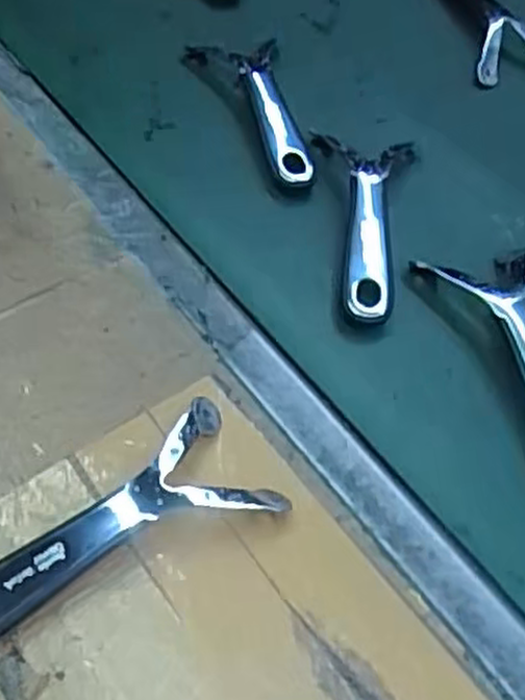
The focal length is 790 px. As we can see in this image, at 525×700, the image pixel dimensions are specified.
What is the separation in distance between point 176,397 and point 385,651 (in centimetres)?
19.2

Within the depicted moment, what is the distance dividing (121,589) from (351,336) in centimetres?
22.1

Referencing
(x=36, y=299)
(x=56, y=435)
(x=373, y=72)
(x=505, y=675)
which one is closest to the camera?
(x=505, y=675)

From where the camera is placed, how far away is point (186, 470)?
450mm

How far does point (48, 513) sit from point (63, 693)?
10.0cm

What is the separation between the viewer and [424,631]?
1.376ft

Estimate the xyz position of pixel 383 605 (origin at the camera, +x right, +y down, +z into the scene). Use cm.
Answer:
(6.4, 13.7, 42.5)

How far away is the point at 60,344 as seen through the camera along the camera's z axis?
0.511 m

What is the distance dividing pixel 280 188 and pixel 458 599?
1.086 feet

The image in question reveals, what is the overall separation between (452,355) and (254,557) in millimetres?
196

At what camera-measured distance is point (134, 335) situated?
521 millimetres

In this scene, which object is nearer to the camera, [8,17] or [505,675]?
[505,675]

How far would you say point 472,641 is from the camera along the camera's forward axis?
41.8 centimetres

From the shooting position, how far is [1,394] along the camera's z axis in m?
0.483

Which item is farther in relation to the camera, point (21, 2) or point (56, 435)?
point (21, 2)

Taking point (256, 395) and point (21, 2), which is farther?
point (21, 2)

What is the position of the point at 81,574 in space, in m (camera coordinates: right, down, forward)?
(-0.096, 0.119, 0.412)

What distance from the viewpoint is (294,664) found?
15.88 inches

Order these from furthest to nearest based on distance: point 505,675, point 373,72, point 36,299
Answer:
1. point 373,72
2. point 36,299
3. point 505,675

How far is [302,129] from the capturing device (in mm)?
649

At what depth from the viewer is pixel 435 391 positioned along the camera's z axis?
512 millimetres

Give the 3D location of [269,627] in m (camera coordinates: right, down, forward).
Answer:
(0.003, 0.146, 0.414)

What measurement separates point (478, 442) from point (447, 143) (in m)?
0.282
